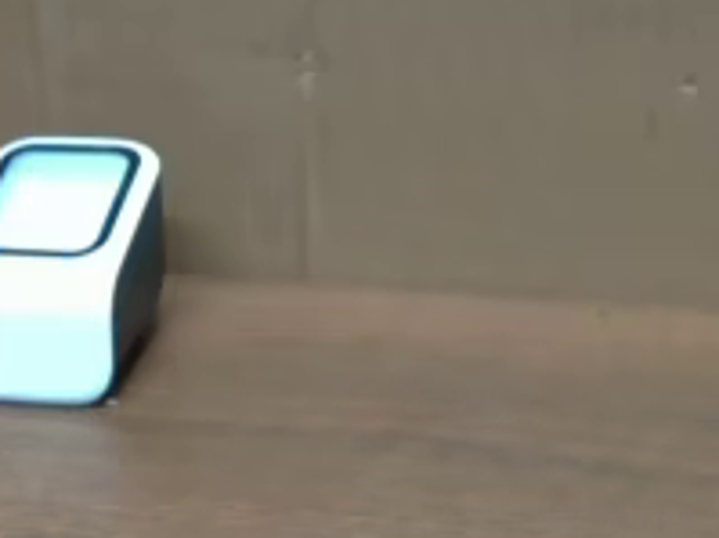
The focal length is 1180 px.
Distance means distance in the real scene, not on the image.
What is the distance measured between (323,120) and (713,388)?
0.788 ft

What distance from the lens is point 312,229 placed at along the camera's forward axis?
0.647 m

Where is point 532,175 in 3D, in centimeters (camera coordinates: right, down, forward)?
(8.9, -4.8, 60.9)

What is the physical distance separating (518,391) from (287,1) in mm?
232

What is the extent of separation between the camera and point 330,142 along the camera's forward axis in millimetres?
627

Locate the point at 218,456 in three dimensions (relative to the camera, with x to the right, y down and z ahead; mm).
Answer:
(-59, 78, 484)

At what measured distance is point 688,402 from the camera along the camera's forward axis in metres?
0.519

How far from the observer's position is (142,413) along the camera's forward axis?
0.518 meters

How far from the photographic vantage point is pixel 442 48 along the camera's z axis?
0.596 meters

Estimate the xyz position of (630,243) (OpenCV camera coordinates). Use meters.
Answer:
(0.140, -0.012, 0.611)

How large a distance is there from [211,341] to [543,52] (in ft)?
0.714

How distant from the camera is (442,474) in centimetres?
46.7

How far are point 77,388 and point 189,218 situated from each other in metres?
0.169

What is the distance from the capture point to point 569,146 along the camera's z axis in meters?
0.599

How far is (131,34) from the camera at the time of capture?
2.064 feet

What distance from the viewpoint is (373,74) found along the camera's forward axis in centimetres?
60.8

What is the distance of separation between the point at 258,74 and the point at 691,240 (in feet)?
0.787
